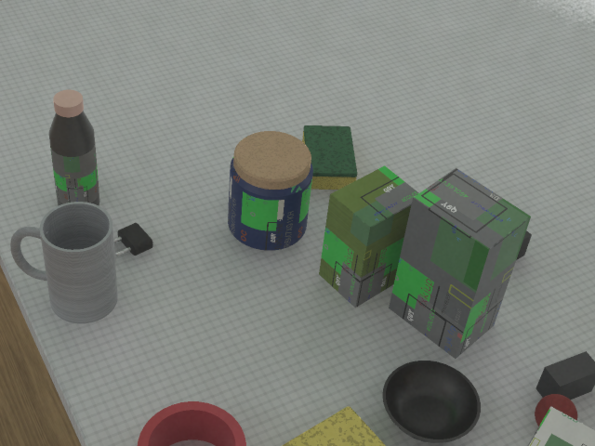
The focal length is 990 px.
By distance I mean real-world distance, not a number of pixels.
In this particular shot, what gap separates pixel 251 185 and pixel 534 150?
42.0 cm

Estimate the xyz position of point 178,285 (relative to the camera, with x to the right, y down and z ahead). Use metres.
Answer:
(-0.126, 0.067, 1.052)

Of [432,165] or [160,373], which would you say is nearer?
[160,373]

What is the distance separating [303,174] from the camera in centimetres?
103.9

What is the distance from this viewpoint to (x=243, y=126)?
4.102 ft

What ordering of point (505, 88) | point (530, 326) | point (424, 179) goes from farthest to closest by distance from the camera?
point (505, 88) → point (424, 179) → point (530, 326)

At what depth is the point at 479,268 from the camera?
0.919 m

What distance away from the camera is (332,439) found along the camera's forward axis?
902 mm

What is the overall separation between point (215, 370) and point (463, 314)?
0.820 ft

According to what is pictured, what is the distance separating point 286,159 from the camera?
3.440 ft

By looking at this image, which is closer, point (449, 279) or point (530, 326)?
point (449, 279)

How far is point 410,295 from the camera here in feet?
3.328

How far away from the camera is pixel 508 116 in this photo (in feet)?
4.296

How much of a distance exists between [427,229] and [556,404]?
20.5cm

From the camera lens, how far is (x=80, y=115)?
1.036 metres

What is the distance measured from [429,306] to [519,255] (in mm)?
171

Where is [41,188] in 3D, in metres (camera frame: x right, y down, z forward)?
(-0.295, -0.040, 1.142)
